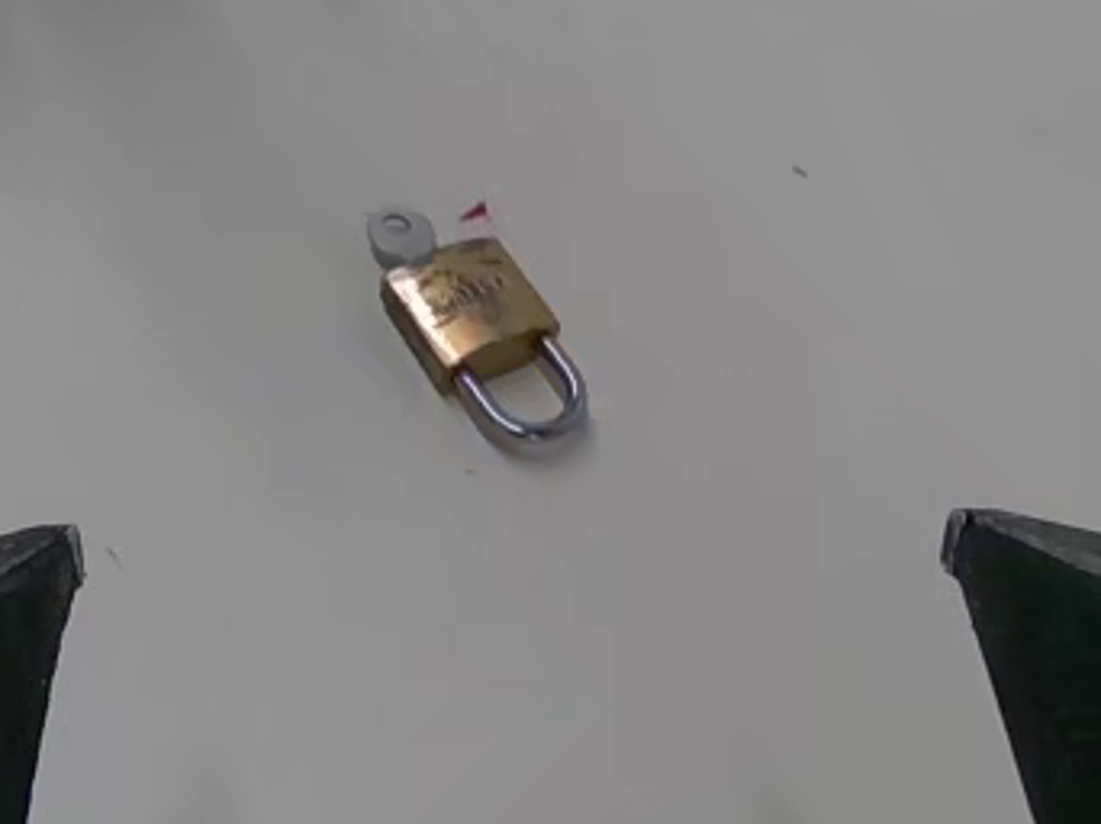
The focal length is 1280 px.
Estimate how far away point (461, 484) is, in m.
0.213
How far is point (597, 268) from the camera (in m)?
0.240
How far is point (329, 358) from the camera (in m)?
0.224
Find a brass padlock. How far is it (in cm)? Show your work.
Location: (465, 307)
Opposite edges: (418, 361), (531, 286)
Span in the image = sqrt((531 - 418)^2 + (361 - 286)^2) = 136 px
True span: about 2.4 cm
Depth = focal length * true span / span in the image = 1280 * 2.4 / 136 = 22.6 cm
